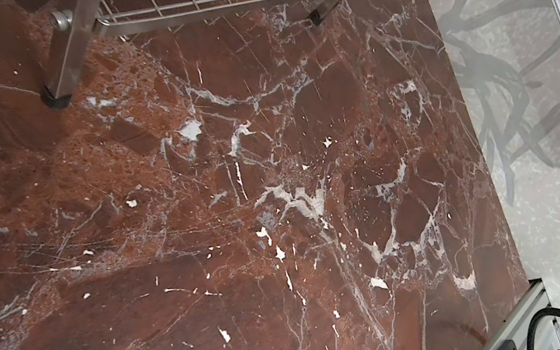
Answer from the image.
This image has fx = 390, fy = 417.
Operator: From where this photo was taken, how far away is the spot at (130, 115)?
Robot: Around 0.325 m
Operator: How far back from the lens is the spot at (94, 235)?
Robot: Around 0.283 m
Operator: Please report how much more distance separates the camera from the spot at (185, 66) than from the spot at (24, 309).
Robot: Around 0.119 m
Operator: quick q: the spot at (494, 344) under 0.28 m from the cam?
Robot: Nope
